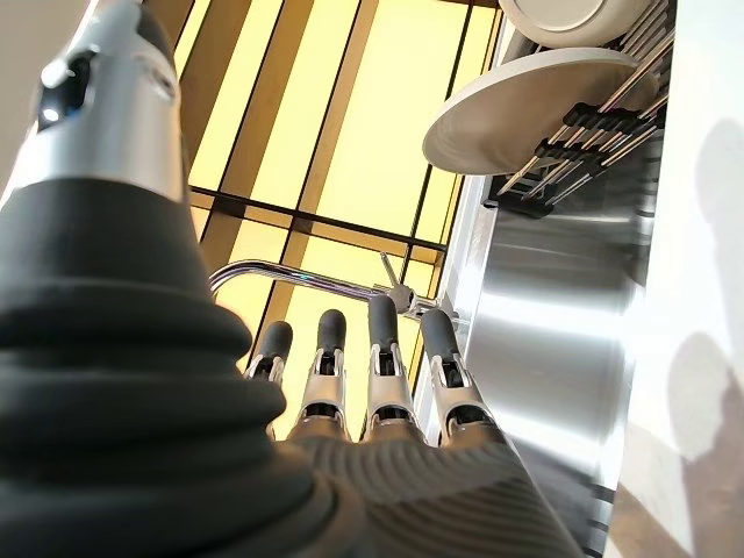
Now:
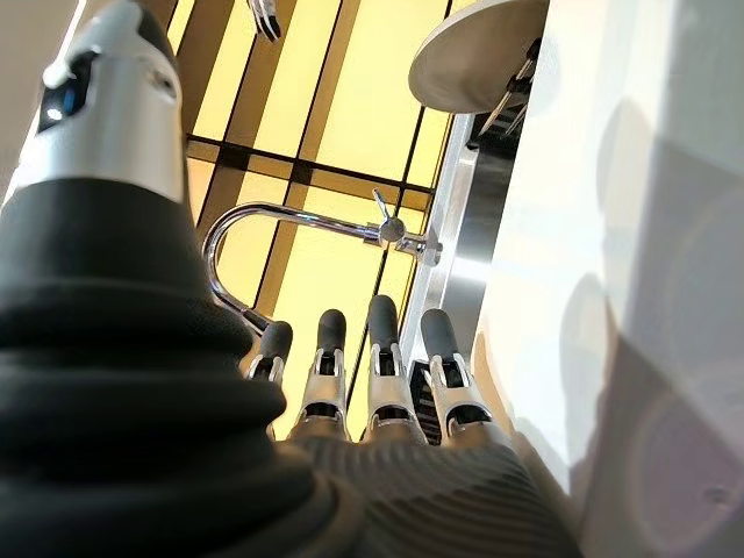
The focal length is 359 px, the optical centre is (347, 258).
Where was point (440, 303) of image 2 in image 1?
hidden
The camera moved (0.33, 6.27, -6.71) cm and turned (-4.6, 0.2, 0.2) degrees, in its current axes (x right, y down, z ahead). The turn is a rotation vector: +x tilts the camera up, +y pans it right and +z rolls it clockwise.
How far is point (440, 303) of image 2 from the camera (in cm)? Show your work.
Same point in image 1: hidden, so can't triangulate
Estimated depth ≈ 60.5 cm
